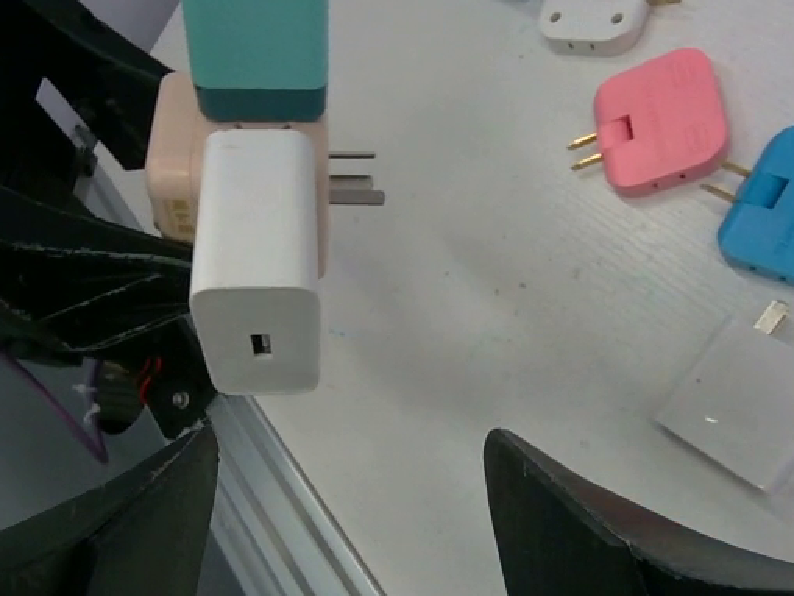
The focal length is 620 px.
If x were measured rightward from the left edge, which of the white adapter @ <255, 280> and the image centre would have the higher x, the object or the centre?
1) the centre 2) the object
-> 1
If someone viewed this photo upside down, would the separate white plug @ <757, 398> look higher than the white adapter to them?
1) no 2) yes
-> 2
Using a depth slice that isolates whichever of the blue plug @ <782, 230> and the white adapter is nearer, would the slice contain the white adapter?
1) no 2) yes
-> 2
To move the view from the blue plug @ <782, 230> over to the white adapter, should the frame pan left or right?
1) left 2) right
-> 1
If a banner gradually covered the image from the top down, which of the separate white plug @ <757, 398> or the blue plug @ <782, 230> would be hidden first?
1) the blue plug 2) the separate white plug
-> 1
Should a centred tool travel away from or towards the right side of the frame to grab the blue plug @ <782, 230>?
1) away from 2) towards
-> 2
